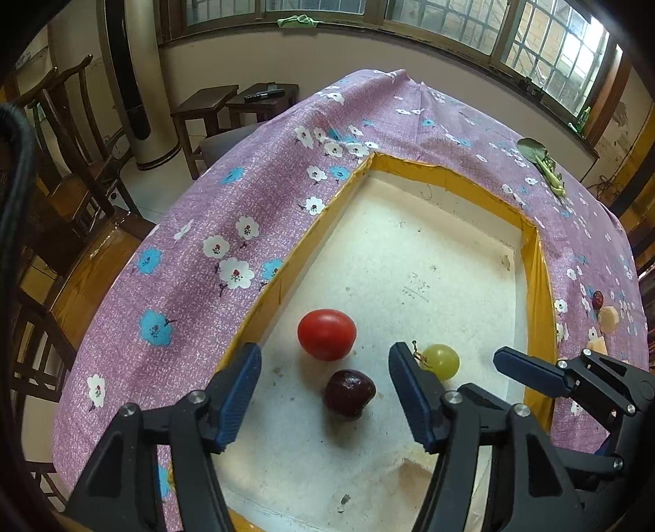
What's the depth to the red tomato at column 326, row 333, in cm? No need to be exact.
Approximately 13cm.
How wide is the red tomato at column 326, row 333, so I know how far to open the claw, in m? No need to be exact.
Around 0.03m, I'd say.
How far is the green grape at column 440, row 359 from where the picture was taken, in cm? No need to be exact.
It's roughly 14cm from the lens.
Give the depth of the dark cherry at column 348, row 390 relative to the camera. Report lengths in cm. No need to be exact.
Approximately 12cm.
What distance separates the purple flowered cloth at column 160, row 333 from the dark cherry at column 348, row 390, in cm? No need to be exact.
Somewhere around 12cm.
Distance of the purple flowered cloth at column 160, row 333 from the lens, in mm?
It's roughly 131mm from the lens.
